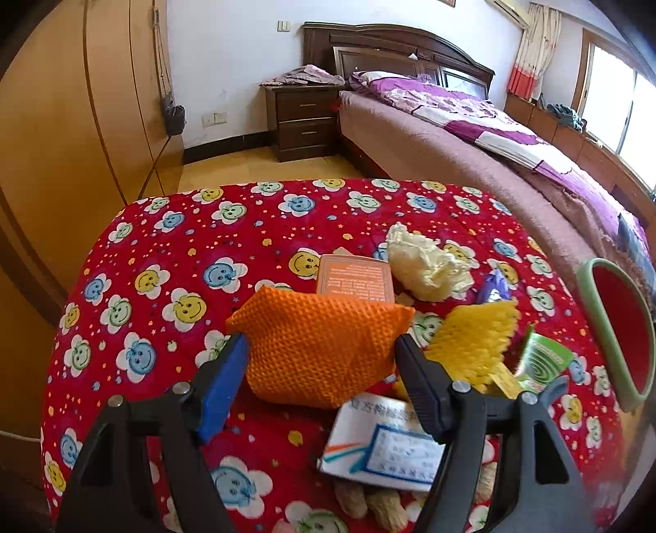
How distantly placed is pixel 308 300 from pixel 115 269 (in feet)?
0.74

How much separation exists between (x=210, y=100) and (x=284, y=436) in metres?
1.87

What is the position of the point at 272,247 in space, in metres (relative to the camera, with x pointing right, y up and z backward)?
(-0.046, 0.021, -0.218)

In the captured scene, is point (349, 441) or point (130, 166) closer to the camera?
point (349, 441)

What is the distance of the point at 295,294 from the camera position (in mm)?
109

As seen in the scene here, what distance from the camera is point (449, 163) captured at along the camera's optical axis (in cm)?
76.0

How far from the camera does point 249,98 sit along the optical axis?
4.560ft

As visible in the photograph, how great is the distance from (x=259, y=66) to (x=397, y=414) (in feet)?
6.21

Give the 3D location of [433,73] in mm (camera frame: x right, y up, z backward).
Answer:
(931, 1683, -1503)

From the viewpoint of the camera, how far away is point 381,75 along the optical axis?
1.20m

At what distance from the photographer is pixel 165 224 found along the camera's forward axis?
0.783ft

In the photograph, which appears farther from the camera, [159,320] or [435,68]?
[435,68]

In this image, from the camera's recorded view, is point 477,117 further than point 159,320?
Yes

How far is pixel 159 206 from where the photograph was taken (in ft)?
0.85

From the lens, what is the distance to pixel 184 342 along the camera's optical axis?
154 millimetres

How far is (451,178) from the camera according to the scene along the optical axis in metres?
0.77

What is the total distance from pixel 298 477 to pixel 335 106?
169.6 centimetres

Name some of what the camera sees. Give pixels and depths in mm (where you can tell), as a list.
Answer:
- red smiley-print cloth (172, 254): 209 mm
- orange mesh pouch (324, 344)
